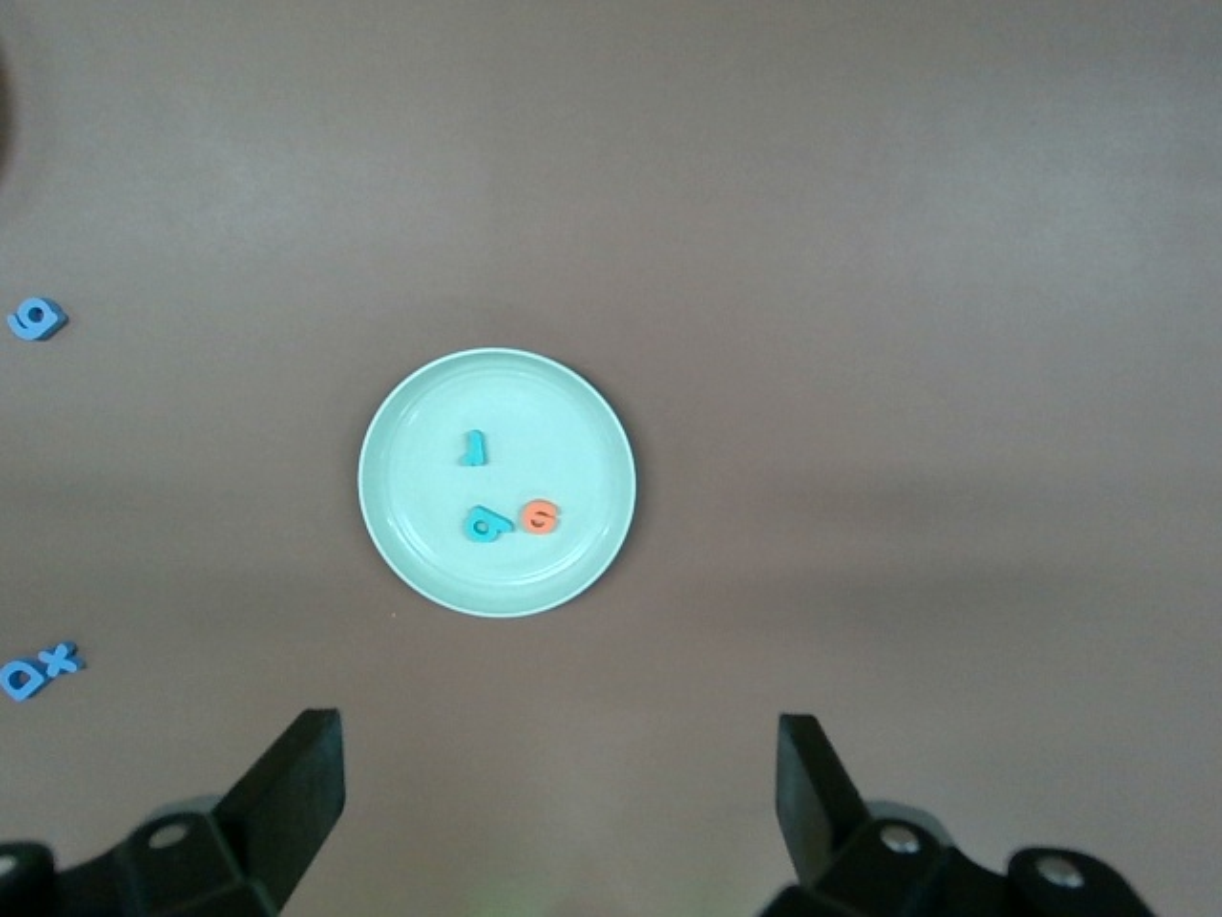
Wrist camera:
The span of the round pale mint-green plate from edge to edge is 197 mm.
